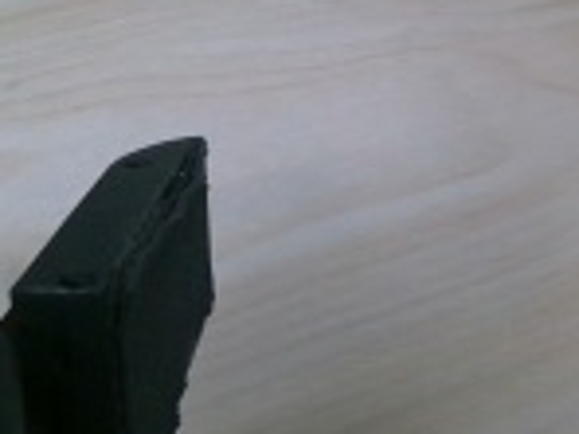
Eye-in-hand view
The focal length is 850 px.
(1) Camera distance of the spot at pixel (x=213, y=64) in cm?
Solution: 16.4 centimetres
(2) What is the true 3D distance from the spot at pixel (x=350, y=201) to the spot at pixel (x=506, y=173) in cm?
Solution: 3.0 centimetres
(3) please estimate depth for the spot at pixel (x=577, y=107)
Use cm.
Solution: 16.0 centimetres
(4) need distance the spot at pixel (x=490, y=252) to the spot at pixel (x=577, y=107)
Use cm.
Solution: 3.6 centimetres
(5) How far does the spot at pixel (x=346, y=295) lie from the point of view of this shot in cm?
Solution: 14.7 centimetres
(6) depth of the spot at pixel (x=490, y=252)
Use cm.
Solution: 14.9 centimetres
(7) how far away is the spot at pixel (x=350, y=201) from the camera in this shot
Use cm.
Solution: 15.3 centimetres
